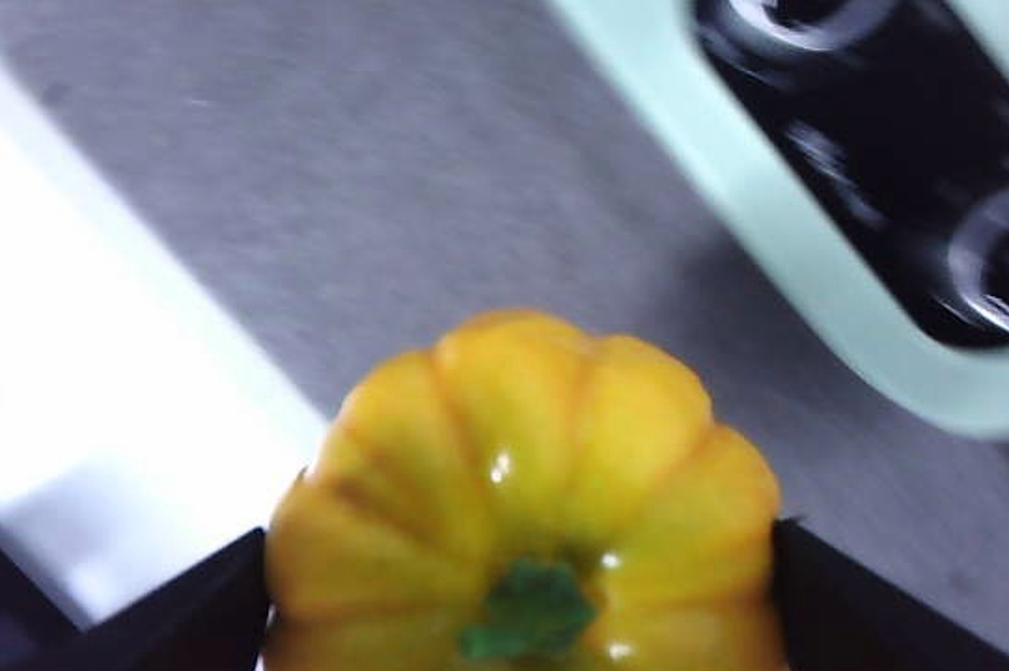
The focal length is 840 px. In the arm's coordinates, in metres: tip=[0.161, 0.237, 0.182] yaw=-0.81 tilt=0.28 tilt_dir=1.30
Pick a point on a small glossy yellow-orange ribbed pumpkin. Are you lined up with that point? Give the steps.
Small glossy yellow-orange ribbed pumpkin: pixel (525, 548)
Going straight down, the gripper lands at: (527, 553)
Offset right in the image ≈ 0.002 m
Offset up in the image ≈ 0.008 m
Image right, in the arm's axes = (cos(yaw), sin(yaw)) = (cos(-0.81), sin(-0.81)) = (0.689, -0.724)
Image up, in the arm's axes = (-sin(yaw), cos(yaw)) = (0.724, 0.689)
Move = offset right × image right + offset up × image up = 0.002 × (0.689, -0.724) + 0.008 × (0.724, 0.689) = (0.007, 0.004) m
Goal = tip + move = (0.161, 0.237) + (0.007, 0.004) = (0.168, 0.241) m
Length of the move = √(0.007² + 0.004²) = 0.008 m
Lined up (within 0.02 m)? 0.008 < 0.02, so yes
